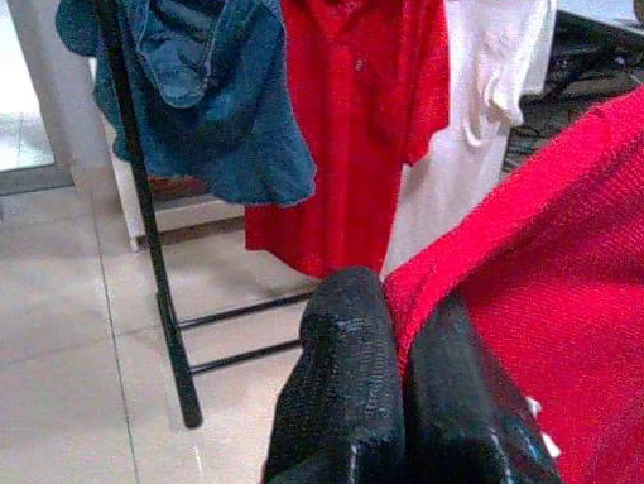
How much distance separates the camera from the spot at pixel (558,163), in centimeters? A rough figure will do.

8 centimeters

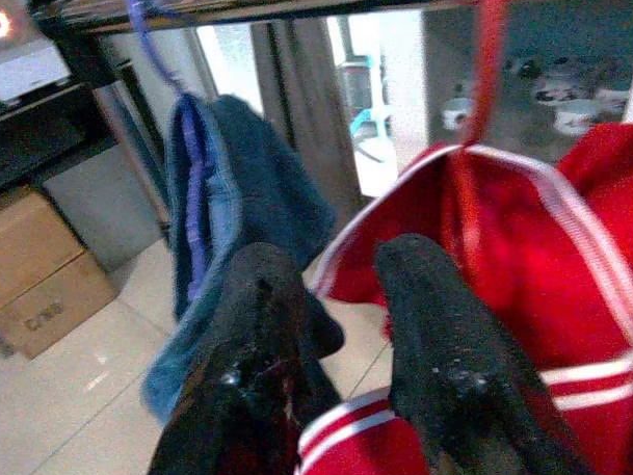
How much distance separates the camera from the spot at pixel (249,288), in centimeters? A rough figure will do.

8 centimeters

